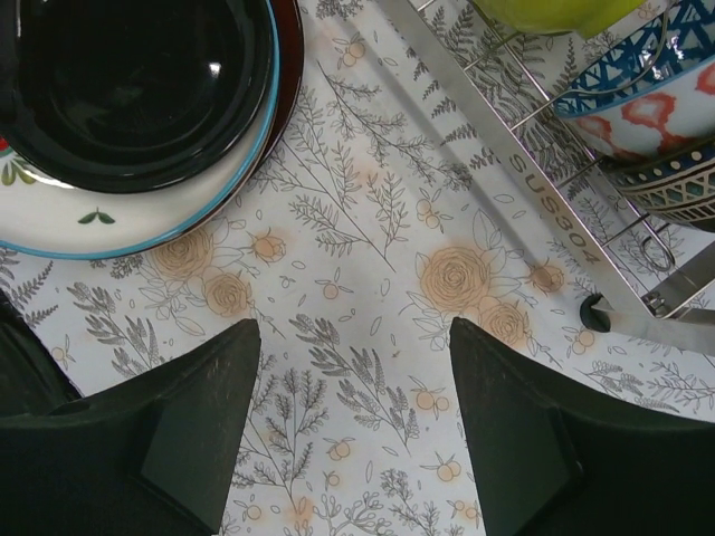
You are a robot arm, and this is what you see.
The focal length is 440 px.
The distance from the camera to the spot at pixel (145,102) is 23.4 cm.
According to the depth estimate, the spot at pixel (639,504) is 5.5 cm from the camera.
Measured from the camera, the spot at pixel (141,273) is 27.4 cm away.
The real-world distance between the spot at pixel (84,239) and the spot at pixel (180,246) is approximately 5.5 cm.
